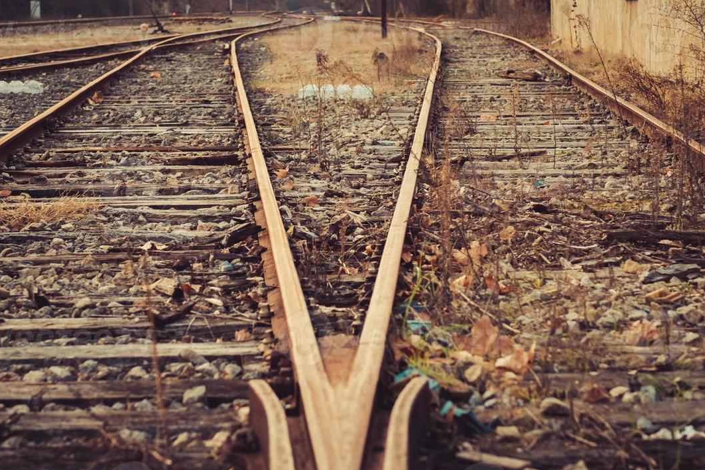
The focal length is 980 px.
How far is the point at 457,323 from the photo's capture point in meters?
3.69

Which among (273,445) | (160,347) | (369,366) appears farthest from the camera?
(160,347)

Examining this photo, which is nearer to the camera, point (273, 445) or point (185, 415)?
point (273, 445)

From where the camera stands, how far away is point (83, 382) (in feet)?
10.5

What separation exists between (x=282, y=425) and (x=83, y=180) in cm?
447

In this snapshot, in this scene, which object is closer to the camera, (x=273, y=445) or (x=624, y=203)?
(x=273, y=445)

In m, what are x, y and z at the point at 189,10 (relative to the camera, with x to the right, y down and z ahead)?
(-10.82, -14.86, 64.33)

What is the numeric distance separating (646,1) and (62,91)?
296 inches

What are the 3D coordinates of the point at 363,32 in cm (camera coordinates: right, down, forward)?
(31, -565, 2705)

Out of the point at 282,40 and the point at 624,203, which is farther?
the point at 282,40

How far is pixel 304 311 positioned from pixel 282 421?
979 millimetres

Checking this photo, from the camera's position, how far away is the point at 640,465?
8.54 feet

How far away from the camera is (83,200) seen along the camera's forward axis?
588 centimetres

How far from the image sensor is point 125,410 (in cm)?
298

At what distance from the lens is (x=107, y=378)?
10.8 feet

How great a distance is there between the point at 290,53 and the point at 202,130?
10627 mm

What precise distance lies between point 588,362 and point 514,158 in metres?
4.03

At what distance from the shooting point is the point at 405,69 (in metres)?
14.2

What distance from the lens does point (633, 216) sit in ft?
17.3

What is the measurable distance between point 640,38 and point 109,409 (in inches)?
432

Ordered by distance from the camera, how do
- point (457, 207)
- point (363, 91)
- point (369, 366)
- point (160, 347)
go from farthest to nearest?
point (363, 91) > point (457, 207) > point (160, 347) > point (369, 366)

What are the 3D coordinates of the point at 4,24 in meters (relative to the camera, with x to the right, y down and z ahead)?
(-11.13, -6.74, 31.00)

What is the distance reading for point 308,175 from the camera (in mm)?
6721
